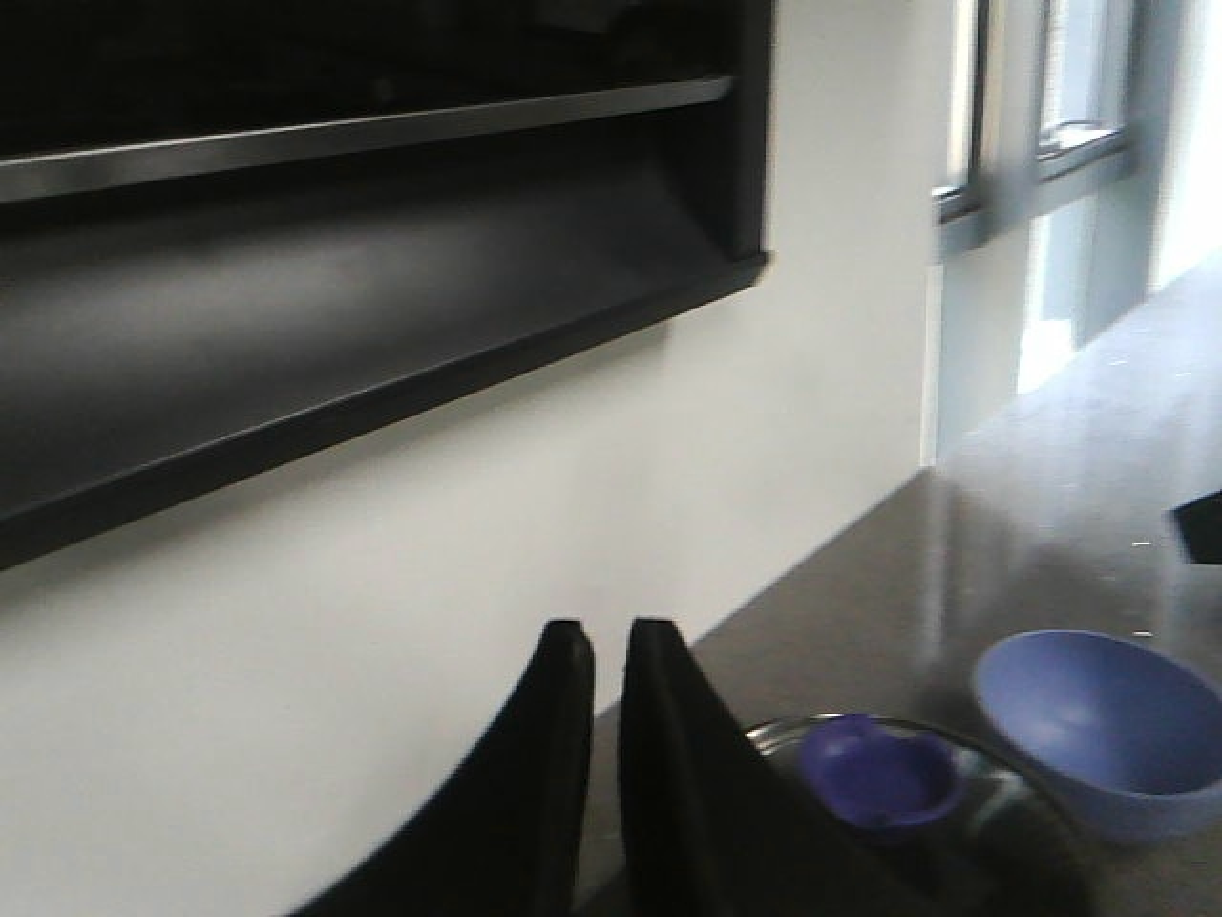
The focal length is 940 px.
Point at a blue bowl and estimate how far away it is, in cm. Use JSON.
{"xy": [1117, 725], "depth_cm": 62.1}
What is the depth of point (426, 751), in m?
0.566
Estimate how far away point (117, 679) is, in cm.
41.7
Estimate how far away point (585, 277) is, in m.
0.494
